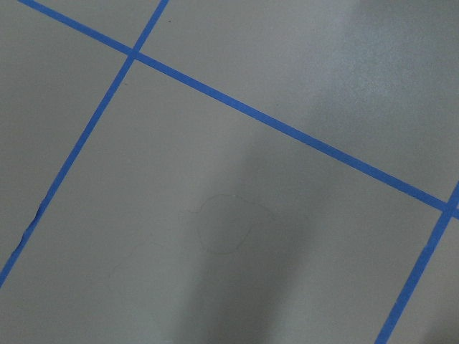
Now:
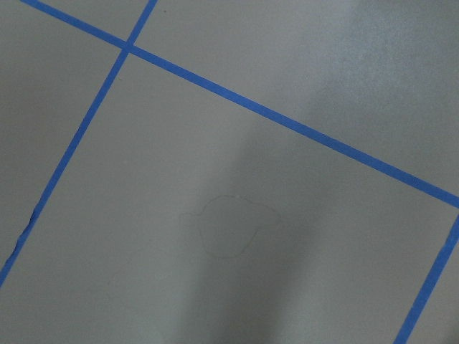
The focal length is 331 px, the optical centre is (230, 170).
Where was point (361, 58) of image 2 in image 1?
[351, 69]
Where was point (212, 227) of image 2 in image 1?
[209, 224]
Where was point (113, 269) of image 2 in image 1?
[114, 263]
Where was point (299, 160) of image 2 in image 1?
[292, 163]
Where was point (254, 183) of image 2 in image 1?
[249, 184]
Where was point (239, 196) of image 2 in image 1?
[235, 196]
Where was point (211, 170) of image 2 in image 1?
[210, 170]
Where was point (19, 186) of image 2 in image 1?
[27, 182]
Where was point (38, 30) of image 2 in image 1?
[49, 35]
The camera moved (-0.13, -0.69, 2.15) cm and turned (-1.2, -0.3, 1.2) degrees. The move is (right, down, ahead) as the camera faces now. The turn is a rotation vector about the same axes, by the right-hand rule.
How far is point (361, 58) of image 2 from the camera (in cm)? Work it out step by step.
Same point in image 1: (351, 69)
Lens distortion: small
Corrected for the turn = (351, 69) rotated by (1.2, 0.3, -1.2) degrees = (352, 59)
Shift in x = 352 - 361 = -9 px, too small to triangulate
Depth by eye ~ 34.6 cm
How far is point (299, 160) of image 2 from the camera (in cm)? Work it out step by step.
Same point in image 1: (292, 163)
Lens distortion: small
Corrected for the turn = (292, 163) rotated by (1.2, 0.3, -1.2) degrees = (294, 155)
Shift in x = 294 - 299 = -5 px, too small to triangulate
Depth by eye ~ 34.5 cm
